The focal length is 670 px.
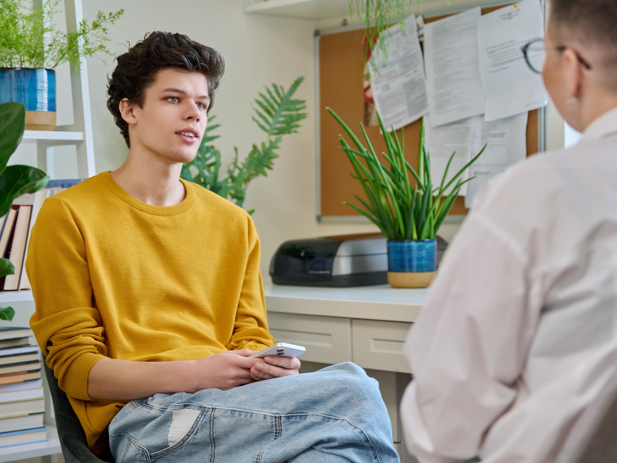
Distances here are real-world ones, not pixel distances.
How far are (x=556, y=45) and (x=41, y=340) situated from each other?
100 centimetres

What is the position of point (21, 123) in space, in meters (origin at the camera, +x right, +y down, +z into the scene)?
(-0.52, -0.19, 1.21)

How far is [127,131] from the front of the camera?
1.56 m

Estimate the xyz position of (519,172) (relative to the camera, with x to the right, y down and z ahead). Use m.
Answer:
(0.20, -0.05, 0.63)

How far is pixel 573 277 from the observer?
596 mm

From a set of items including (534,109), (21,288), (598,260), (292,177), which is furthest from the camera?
(292,177)

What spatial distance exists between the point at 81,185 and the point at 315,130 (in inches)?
50.5

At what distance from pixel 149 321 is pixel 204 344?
126mm

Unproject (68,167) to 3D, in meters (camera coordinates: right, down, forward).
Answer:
(-0.71, -0.19, 1.97)

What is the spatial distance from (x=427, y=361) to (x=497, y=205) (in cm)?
16

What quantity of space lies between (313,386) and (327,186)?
144 centimetres

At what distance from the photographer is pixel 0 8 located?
1573mm

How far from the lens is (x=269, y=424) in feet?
3.58

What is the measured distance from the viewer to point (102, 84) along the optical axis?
2.03 m

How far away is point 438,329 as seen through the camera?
647mm

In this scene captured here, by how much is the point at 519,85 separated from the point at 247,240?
104cm

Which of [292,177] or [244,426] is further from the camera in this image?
[292,177]

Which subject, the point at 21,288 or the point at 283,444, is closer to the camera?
the point at 283,444

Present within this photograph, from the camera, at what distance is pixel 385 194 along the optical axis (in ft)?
6.15

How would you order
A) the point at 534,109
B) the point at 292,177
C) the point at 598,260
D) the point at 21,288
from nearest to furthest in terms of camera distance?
1. the point at 598,260
2. the point at 21,288
3. the point at 534,109
4. the point at 292,177

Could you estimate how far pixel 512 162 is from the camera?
208cm

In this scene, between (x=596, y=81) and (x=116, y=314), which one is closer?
(x=596, y=81)

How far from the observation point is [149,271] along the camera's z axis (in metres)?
1.35
